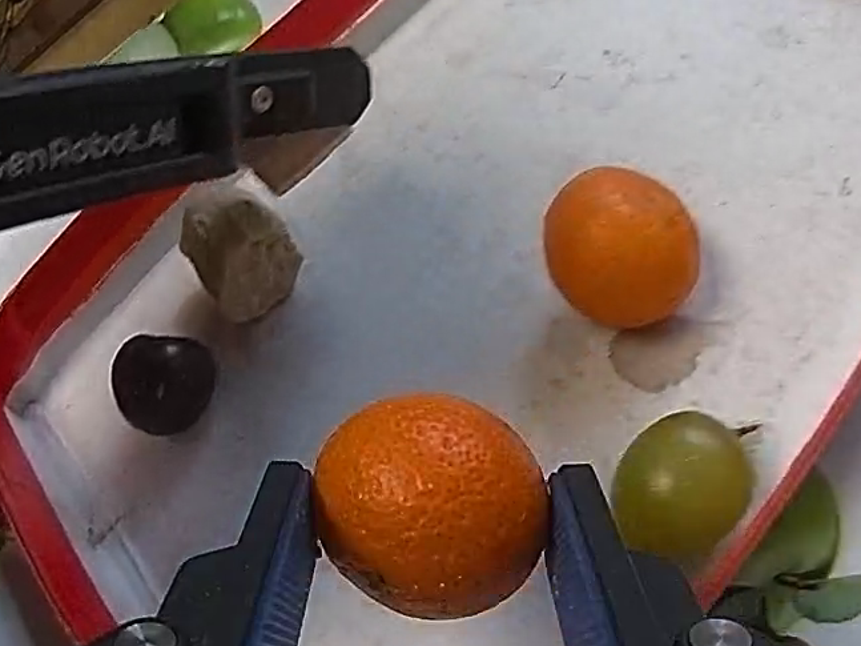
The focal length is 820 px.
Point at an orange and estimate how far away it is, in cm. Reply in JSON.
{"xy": [429, 497], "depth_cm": 11.0}
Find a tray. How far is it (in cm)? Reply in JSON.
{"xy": [799, 33], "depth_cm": 21.4}
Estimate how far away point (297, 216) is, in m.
0.25
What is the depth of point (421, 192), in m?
0.23
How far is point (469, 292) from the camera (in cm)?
20.6
